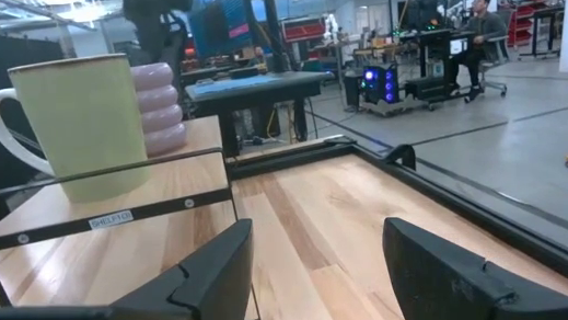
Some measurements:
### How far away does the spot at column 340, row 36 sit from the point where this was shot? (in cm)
Approx. 510.2 centimetres

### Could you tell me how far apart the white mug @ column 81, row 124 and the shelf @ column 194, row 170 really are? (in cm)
Approx. 10.7 centimetres

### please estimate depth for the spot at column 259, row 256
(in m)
Approx. 0.459 metres

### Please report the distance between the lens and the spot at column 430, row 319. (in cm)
Approx. 7.7 centimetres

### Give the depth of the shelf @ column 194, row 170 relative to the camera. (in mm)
Approx. 355 millimetres

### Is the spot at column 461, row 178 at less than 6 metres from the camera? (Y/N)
Y

